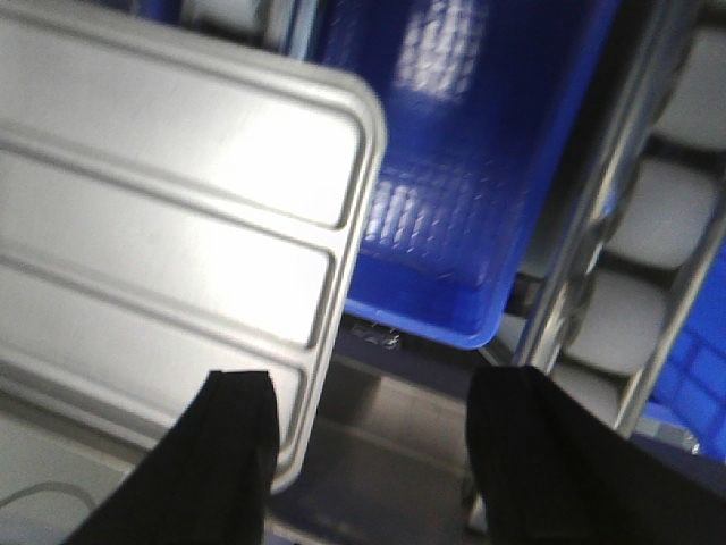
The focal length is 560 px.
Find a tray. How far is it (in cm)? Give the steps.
Pixel: (159, 226)
Edges: (99, 428), (204, 36)
Size in pixels = sqrt((204 - 99)**2 + (428 - 36)**2) = 406 px
True size ~ 15.3 cm
Distance from the camera = focal length * true size / size in pixels = 560 * 15.3 / 406 = 21.1 cm
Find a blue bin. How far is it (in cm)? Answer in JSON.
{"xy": [453, 204], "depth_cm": 69.8}
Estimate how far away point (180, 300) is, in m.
0.208
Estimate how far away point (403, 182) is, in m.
0.700
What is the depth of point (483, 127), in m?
0.672
